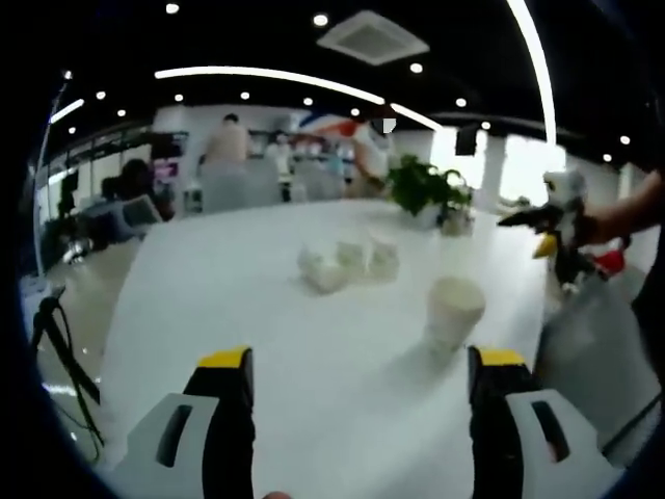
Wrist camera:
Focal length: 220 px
Q: Find which of the surface at (x=194, y=194) and the surface at (x=331, y=420) lies farther from the camera. Tell me briefly.
A: The surface at (x=194, y=194).
Q: Depth reading at the surface at (x=191, y=143) in mm? Tell me briefly.
A: Somewhere near 3182mm.
Q: Depth-wise, which is further back, the surface at (x=425, y=353) or the surface at (x=486, y=378)? Tell me briefly.
A: The surface at (x=425, y=353), I'd say.
Q: The surface at (x=481, y=100): more than 1200mm from the lens or not?
A: Yep
Q: Tell me the distance from the viewpoint to the surface at (x=396, y=429). Answer in mm. Tell me briefly.
A: Looks like 170mm.
Q: Can you measure the surface at (x=194, y=194) to the surface at (x=425, y=353) in mm? Tell me briefly.
A: Just about 2681mm.
